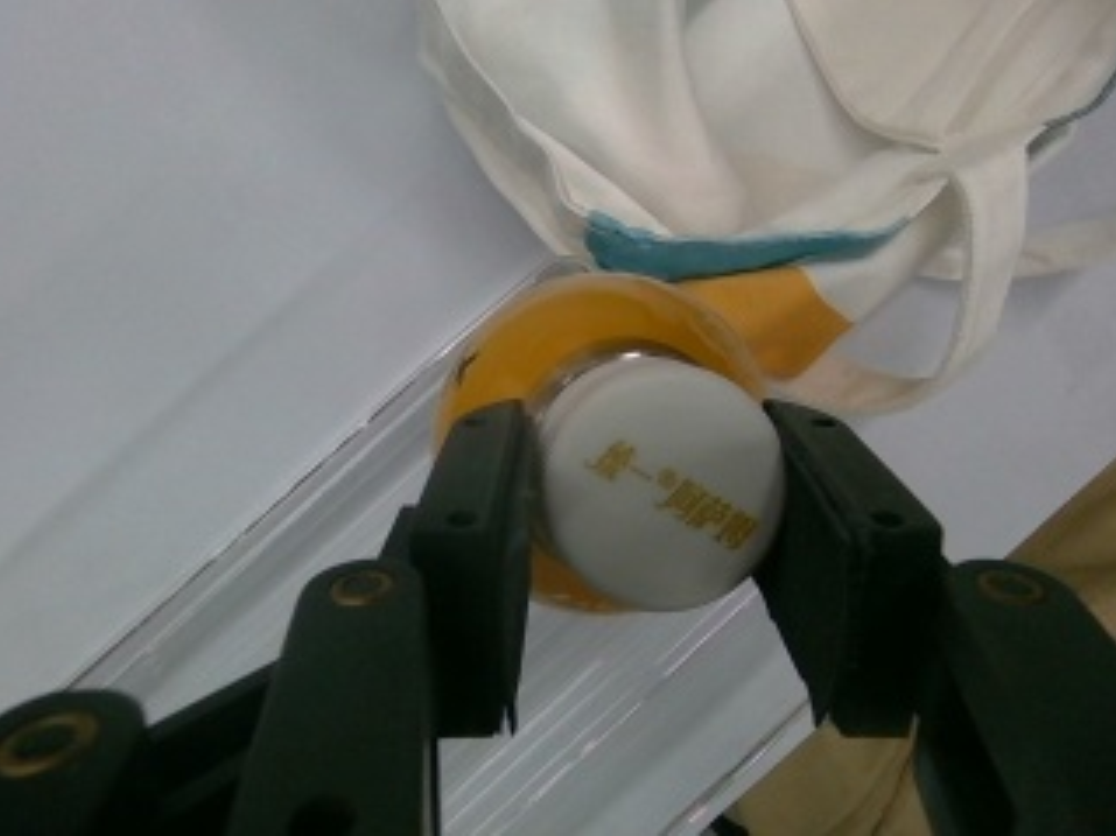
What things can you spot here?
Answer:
gripper, capped bottle, clear plastic item, fabric bag, tan fabric
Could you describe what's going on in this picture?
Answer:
A black two-fingered gripper is closed around the pale cap of a bottle holding an orange-yellow drink, seen from above. Under or beside the bottle is a clear plastic item, and a cream fabric bag with teal and orange patches lies nearby. Some tan fabric shows at the right edge.
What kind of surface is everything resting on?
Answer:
a plain, pale whitish surface
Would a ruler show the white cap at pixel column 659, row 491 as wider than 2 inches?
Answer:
No.
